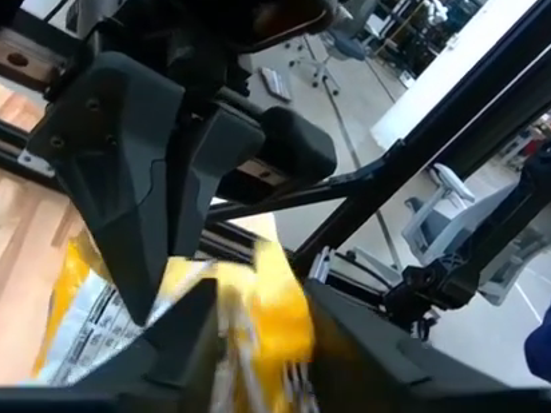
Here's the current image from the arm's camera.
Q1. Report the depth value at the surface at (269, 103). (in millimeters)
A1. 1071

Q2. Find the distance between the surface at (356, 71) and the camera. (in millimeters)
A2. 5545

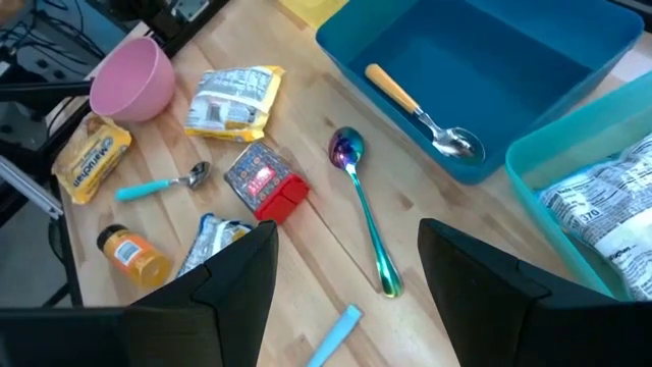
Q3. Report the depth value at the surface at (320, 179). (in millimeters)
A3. 401

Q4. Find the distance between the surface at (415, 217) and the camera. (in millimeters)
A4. 340

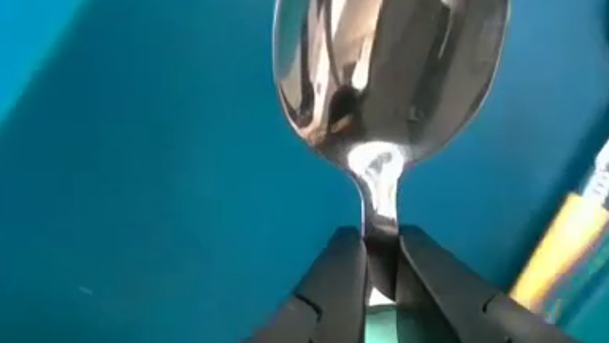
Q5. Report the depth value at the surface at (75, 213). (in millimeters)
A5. 138

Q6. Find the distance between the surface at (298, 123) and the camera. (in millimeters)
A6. 95

